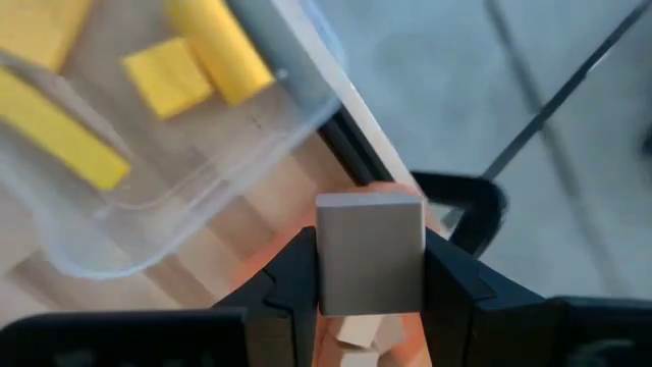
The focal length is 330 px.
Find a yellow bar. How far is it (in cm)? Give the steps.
Position in the image: (31, 113)
Edge pixels: (44, 148), (67, 115)
Apparent span = √((67 − 44)² + (148 − 115)²) = 40 px
True span ≈ 1.8 cm
Depth = focal length × true span ÷ apparent span = 330 × 1.8 ÷ 40 = 14.8 cm
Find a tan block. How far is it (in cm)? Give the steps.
Position in the image: (354, 329)
Edge pixels: (328, 331), (377, 331)
Apparent span = 377 − 328 = 49 px
True span ≈ 3.5 cm
Depth = focal length × true span ÷ apparent span = 330 × 3.5 ÷ 49 = 23.6 cm
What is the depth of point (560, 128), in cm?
180.1
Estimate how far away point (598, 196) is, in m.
2.008
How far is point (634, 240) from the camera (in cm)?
222.6
